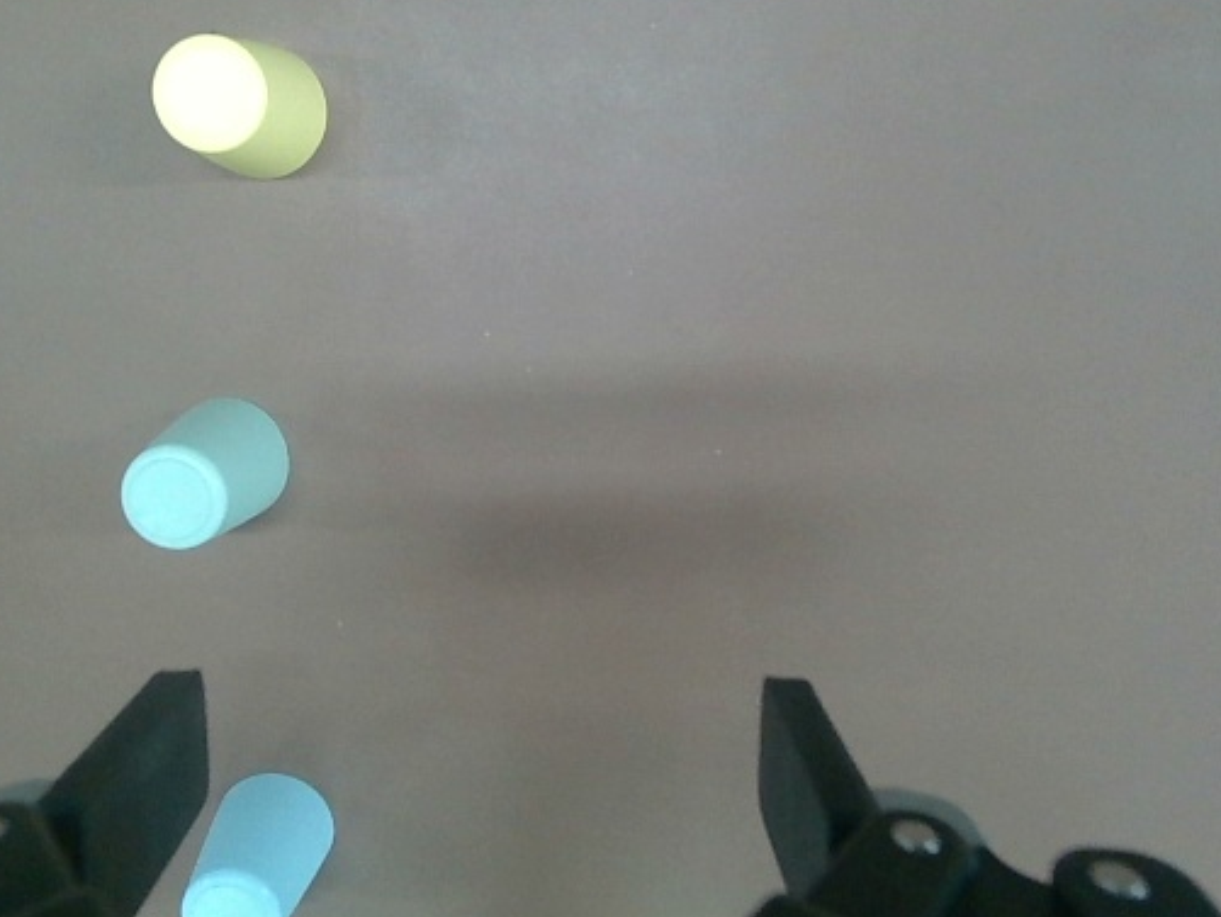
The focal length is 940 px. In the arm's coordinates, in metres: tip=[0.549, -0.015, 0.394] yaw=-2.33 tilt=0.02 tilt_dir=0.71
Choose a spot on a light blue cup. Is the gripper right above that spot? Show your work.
Light blue cup: at (217, 468)
Spot straight below the gripper: (546, 380)
Error right in the picture ≈ -0.170 m
Error up in the picture ≈ -0.033 m
Picture right, in the arm's axes = (cos(yaw), sin(yaw)) = (cos(-2.33), sin(-2.33)) = (-0.688, -0.725)
Picture up, in the arm's axes = (-sin(yaw), cos(yaw)) = (0.725, -0.688)
Move = error right × picture right + error up × picture up = -0.170 × (-0.688, -0.725) + (-0.033) × (0.725, -0.688) = (0.093, 0.146) m
New position = tip + move = (0.549, -0.015) + (0.093, 0.146) = (0.642, 0.131) m
Length of the move = √(0.093² + 0.146²) = 0.173 m
Lined up (within 0.02 m)? 0.173 ≥ 0.02, so no
